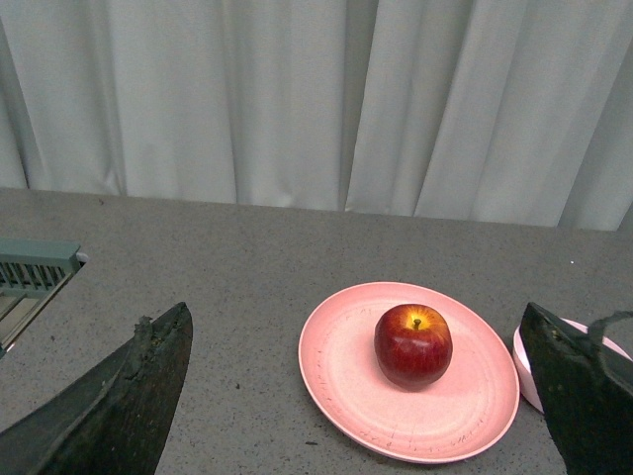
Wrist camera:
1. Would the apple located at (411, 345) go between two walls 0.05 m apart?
no
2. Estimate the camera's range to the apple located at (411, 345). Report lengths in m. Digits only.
0.369
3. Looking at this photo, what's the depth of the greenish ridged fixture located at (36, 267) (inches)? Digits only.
22.9
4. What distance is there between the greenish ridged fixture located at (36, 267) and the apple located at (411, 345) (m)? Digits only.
0.552
